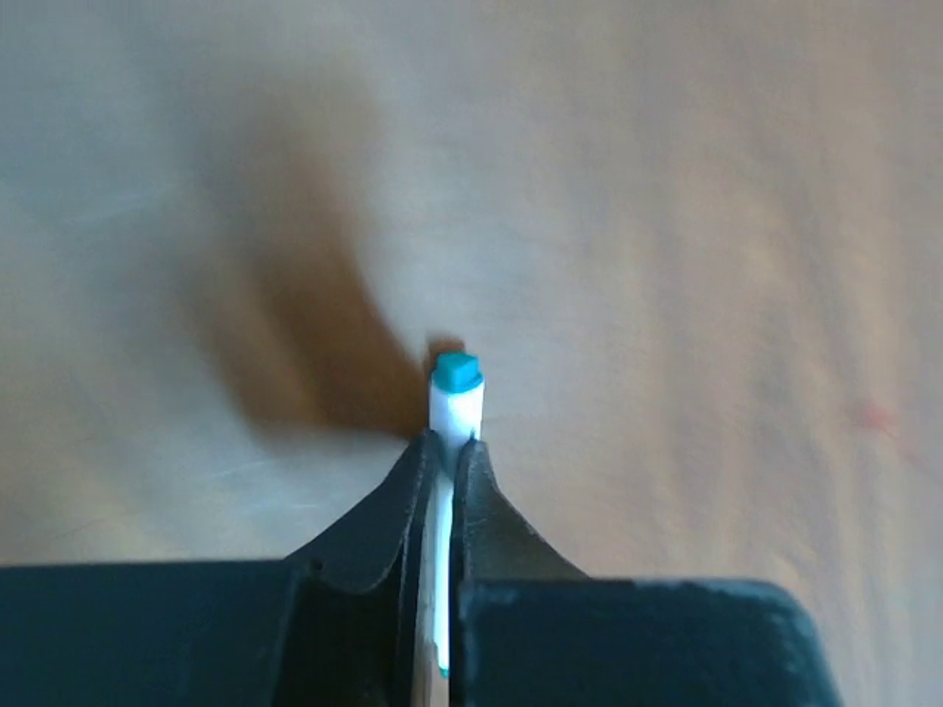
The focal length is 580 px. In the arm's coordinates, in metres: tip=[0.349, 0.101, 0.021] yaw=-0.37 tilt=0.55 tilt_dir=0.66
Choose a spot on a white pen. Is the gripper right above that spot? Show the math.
White pen: at (457, 386)
Where the gripper would land: (439, 435)
Offset right in the picture ≈ 0.002 m
Offset up in the picture ≈ 0.018 m
Picture right, in the arm's axes = (cos(yaw), sin(yaw)) = (cos(-0.37), sin(-0.37)) = (0.932, -0.362)
Picture up, in the arm's axes = (-sin(yaw), cos(yaw)) = (0.362, 0.932)
Move = offset right × picture right + offset up × picture up = 0.002 × (0.932, -0.362) + 0.018 × (0.362, 0.932) = (0.008, 0.016) m
New position = tip + move = (0.349, 0.101) + (0.008, 0.016) = (0.357, 0.117) m
Length of the move = √(0.008² + 0.016²) = 0.018 m
Lined up (within 0.02 m)? 0.018 < 0.02, so yes
